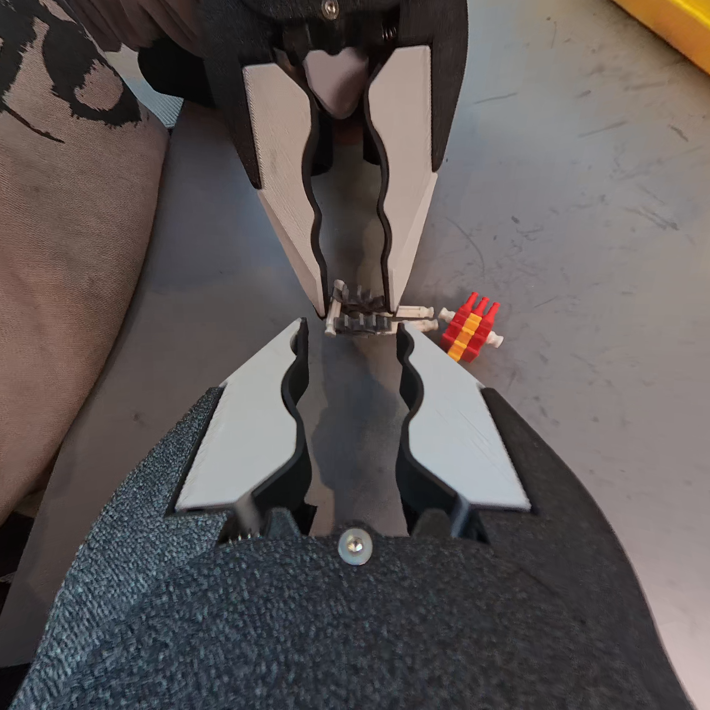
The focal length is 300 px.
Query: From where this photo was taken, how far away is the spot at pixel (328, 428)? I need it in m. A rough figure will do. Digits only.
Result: 0.17
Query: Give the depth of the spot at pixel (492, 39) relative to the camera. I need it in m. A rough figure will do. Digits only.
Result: 0.21
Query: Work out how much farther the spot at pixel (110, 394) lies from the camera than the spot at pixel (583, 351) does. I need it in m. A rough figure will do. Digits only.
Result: 0.04
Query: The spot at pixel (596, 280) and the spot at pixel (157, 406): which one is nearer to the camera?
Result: spot at pixel (596, 280)
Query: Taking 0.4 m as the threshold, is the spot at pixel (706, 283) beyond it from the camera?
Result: no
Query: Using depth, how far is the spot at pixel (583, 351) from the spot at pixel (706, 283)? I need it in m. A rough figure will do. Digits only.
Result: 0.07
